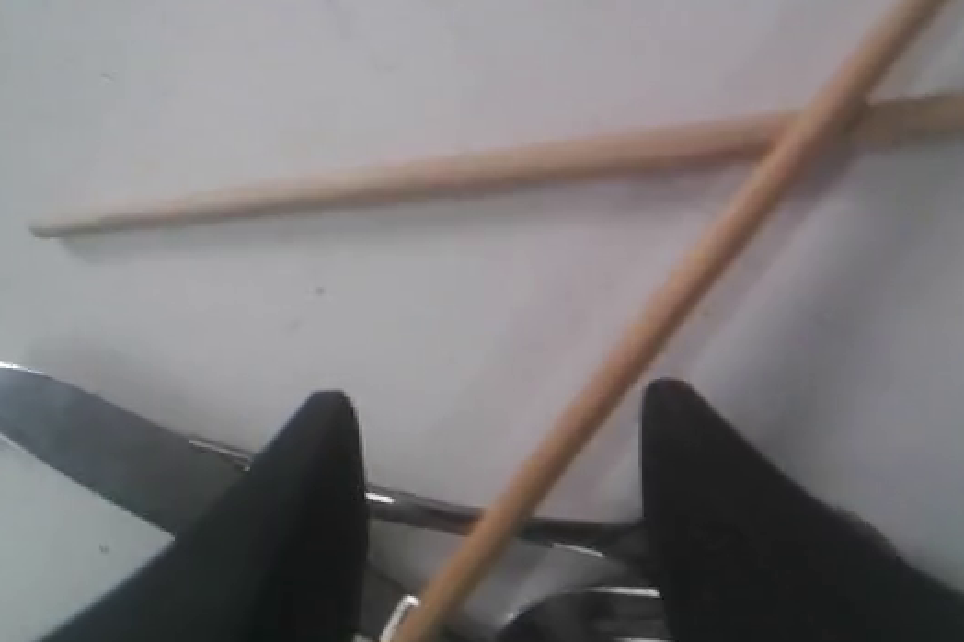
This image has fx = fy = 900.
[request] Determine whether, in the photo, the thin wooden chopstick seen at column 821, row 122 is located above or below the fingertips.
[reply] Above.
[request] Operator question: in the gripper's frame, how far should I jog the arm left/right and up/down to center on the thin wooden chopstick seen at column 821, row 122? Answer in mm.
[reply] 61 millimeters right and 40 millimeters up.
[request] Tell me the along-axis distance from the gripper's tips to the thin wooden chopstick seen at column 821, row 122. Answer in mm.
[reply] Approximately 58 millimeters.
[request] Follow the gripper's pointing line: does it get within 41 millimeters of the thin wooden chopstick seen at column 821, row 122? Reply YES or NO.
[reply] NO
